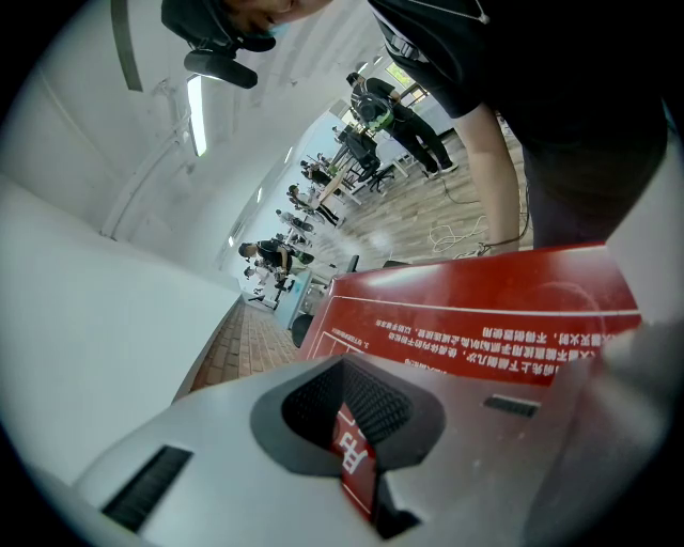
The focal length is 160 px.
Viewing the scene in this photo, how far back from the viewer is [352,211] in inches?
130.72

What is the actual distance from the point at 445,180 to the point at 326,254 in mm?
2411

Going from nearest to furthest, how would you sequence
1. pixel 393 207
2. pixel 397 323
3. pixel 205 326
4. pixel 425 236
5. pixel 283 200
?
pixel 397 323 → pixel 205 326 → pixel 425 236 → pixel 393 207 → pixel 283 200

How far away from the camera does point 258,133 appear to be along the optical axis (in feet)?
7.63

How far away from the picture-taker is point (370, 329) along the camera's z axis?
0.12 metres

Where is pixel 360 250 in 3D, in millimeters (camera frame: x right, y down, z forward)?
(338, -375, 2412)

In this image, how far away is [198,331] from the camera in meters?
0.42

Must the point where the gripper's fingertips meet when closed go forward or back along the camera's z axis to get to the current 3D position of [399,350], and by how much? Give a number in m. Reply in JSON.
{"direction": "back", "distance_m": 0.021}

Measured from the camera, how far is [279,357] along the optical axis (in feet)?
3.00

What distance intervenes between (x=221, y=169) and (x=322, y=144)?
248.0cm

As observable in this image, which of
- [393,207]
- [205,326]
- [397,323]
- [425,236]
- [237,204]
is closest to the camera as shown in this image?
[397,323]

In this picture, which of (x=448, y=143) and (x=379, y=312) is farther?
(x=448, y=143)

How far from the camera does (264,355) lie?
2.772ft

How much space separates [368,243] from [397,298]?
2311 mm

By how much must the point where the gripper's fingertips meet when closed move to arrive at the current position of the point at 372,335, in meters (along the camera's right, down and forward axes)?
(0.017, -0.009, 0.001)

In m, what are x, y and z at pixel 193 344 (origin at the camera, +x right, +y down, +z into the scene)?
(-0.396, 0.191, 0.333)

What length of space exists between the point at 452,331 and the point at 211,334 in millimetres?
659

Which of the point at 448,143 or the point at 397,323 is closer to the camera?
the point at 397,323

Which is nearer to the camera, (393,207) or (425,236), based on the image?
(425,236)

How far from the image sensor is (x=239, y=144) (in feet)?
7.29

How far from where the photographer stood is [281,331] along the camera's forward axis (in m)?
1.70

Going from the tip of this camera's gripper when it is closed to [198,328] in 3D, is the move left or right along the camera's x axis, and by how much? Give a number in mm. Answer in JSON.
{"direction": "left", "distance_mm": 499}

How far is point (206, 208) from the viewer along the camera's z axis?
90.54 inches

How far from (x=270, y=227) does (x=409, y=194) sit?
10.817 feet

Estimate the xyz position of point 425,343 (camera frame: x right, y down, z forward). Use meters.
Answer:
(0.048, 0.038, 0.078)

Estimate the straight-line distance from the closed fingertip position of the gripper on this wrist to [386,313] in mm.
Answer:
37

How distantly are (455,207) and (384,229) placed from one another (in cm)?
98.5
